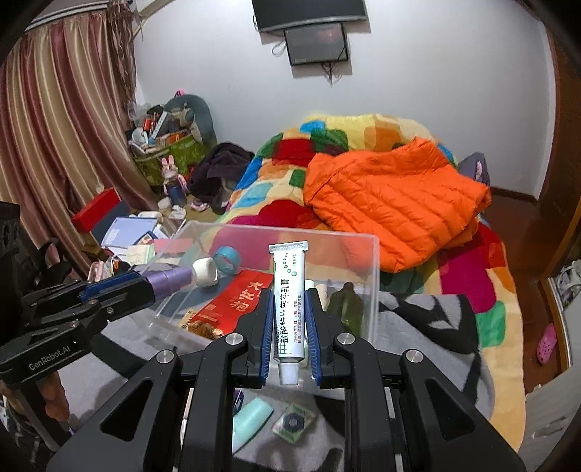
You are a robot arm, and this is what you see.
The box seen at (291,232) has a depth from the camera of 0.264m.
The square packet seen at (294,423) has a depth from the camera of 0.143m.
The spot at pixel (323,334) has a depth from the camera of 0.083m.
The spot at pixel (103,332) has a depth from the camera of 0.235m.
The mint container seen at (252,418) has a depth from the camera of 0.150m.
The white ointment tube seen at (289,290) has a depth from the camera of 0.123m.
